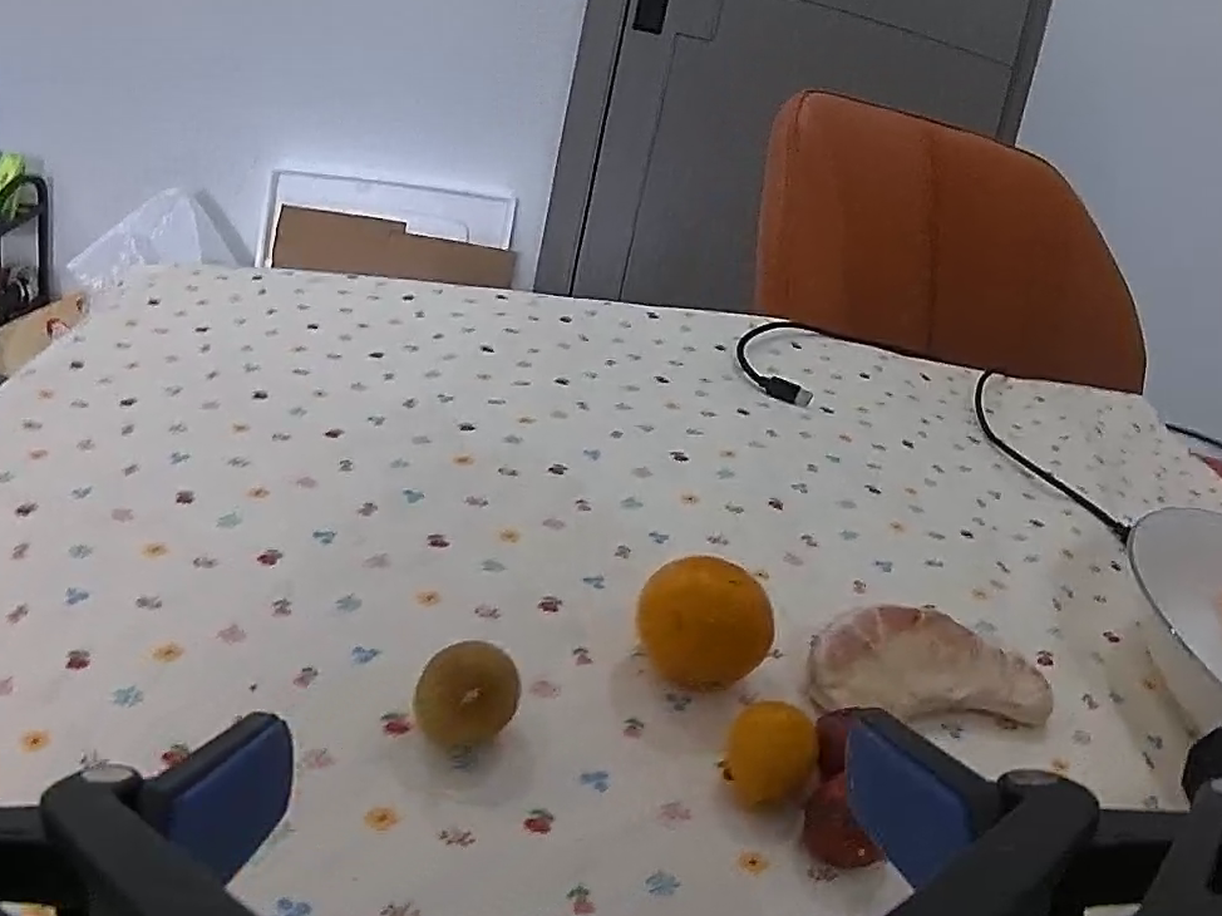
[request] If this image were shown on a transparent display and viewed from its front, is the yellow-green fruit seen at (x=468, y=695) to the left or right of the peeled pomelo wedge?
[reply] left
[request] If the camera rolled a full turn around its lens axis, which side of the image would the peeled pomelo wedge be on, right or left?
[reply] right
